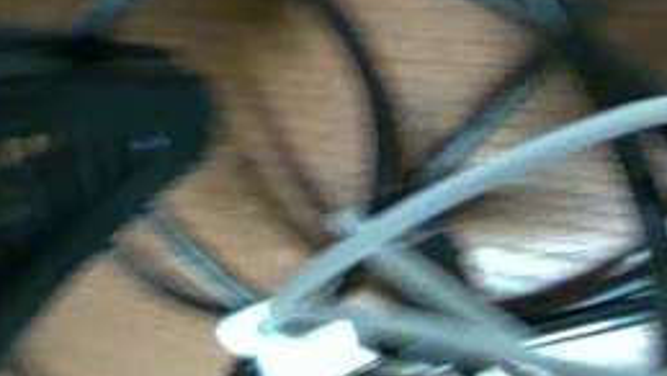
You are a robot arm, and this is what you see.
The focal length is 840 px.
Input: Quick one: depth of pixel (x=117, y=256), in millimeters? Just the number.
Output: 207
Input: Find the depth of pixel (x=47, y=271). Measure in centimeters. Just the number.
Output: 13.3
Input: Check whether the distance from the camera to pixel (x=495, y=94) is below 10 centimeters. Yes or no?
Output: no
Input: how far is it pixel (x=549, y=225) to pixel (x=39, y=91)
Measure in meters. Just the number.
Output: 0.096
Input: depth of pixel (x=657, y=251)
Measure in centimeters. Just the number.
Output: 15.4
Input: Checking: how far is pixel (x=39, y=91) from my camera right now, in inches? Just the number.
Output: 4.7
